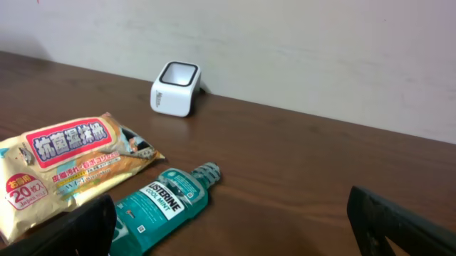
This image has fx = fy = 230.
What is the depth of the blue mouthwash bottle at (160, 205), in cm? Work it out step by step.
True span ≈ 5.6 cm
Endpoints: (146, 186), (176, 227)
Span in the image = √((176 - 146)² + (227 - 186)²) = 51 px
Depth = focal length · true span / span in the image = 230 · 5.6 / 51 = 25.3 cm
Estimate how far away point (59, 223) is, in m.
0.071
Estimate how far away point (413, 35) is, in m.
0.469
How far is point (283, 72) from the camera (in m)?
0.559
